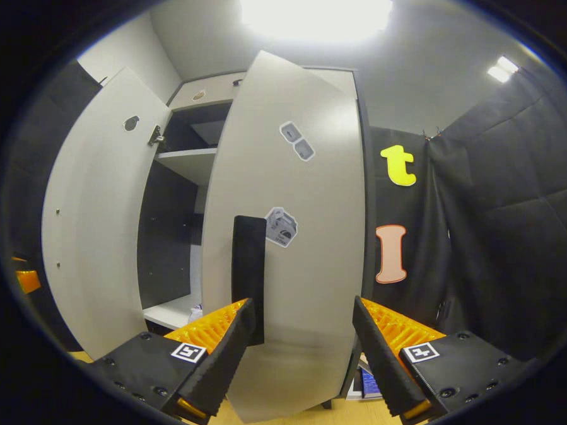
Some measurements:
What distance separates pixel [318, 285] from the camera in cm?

27.1 centimetres

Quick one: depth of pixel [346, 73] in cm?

42.7 centimetres

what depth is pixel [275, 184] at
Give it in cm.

27.4 centimetres

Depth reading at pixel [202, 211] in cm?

65.3 centimetres

